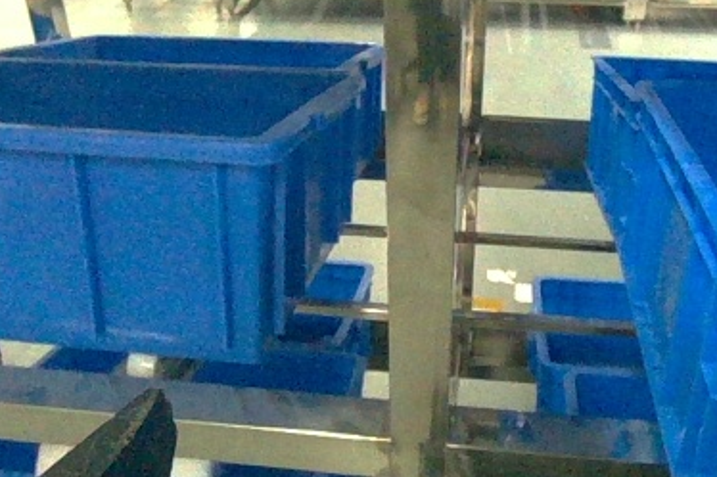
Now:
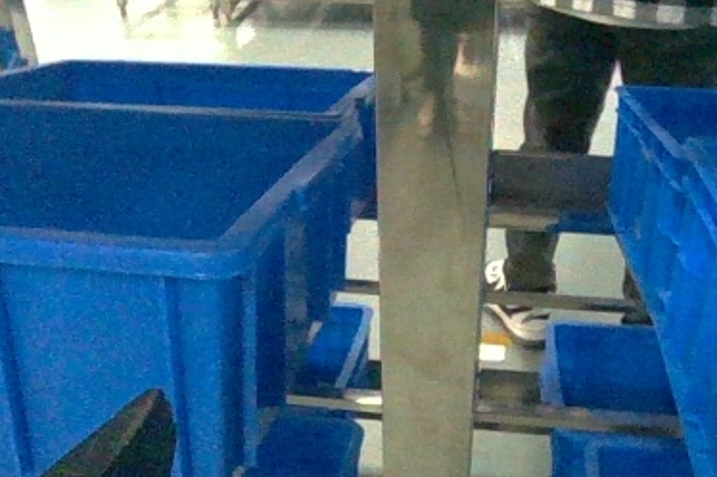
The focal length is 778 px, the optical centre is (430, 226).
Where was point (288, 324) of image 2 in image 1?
[306, 229]
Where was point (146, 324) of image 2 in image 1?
[200, 205]
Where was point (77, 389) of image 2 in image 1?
[142, 263]
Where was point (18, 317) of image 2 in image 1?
[97, 202]
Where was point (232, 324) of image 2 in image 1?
[267, 208]
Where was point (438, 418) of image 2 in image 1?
[427, 247]
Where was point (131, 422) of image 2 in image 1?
on the gripper
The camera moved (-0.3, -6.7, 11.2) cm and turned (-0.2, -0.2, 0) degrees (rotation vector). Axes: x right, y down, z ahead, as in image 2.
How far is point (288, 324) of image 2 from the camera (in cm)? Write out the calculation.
In image 1: (306, 229)
Lens distortion: small
With the camera's turn undone = (306, 229) rotated by (0.2, 0.2, 0) degrees = (309, 226)
Shift in y = 226 - 324 = -98 px
Pixels from centre = 226 - 226 = 0 px
Depth = (focal length · move down - pixels from centre · move ahead) / shift = (778 · (-6.7) - 0 · 11.2) / (-98) = (-5212.6 - 0) / (-98) = -5212.6 / (-98) = 53.2 cm
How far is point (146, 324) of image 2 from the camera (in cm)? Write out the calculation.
In image 1: (200, 205)
Lens distortion: small
With the camera's turn undone = (200, 205) rotated by (0.2, 0.2, 0) degrees = (203, 202)
Shift in y = 202 - 324 = -122 px
Pixels from centre = 202 - 226 = -24 px
Depth = (focal length · move down - pixels from centre · move ahead) / shift = (778 · (-6.7) - (-24) · 11.2) / (-122) = (-5212.6 - (-268.8)) / (-122) = -4943.8 / (-122) = 40.5 cm
